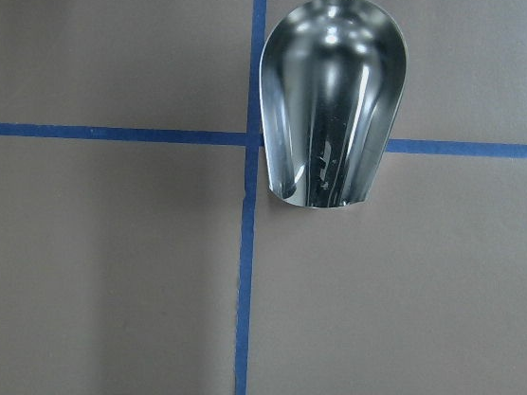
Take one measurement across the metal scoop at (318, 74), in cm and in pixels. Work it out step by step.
True span ≈ 9.7 cm
Edge pixels: (259, 74), (405, 74)
Span in pixels = 405 - 259 = 146 px
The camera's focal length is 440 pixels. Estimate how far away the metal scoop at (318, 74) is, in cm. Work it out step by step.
Depth = focal length · true span / span in pixels = 440 · 9.7 / 146 = 29.2 cm
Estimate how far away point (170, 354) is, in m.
0.345
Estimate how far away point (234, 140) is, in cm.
34.0
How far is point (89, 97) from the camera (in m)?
0.347
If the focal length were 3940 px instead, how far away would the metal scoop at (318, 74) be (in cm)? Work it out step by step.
Depth = focal length · true span / span in pixels = 3940 · 9.7 / 146 = 261.8 cm
